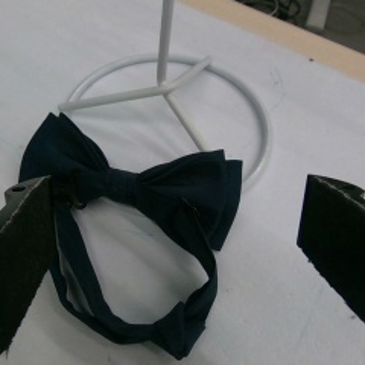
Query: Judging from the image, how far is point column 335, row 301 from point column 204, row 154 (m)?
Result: It's about 0.096 metres.
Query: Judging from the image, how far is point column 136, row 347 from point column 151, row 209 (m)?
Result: It's about 0.064 metres.
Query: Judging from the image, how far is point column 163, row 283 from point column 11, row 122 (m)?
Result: It's about 0.142 metres.
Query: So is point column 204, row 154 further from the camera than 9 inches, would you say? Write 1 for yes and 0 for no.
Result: 0
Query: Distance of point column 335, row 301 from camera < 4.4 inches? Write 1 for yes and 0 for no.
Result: 0
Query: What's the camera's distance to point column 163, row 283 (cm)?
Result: 16.3 centimetres from the camera.
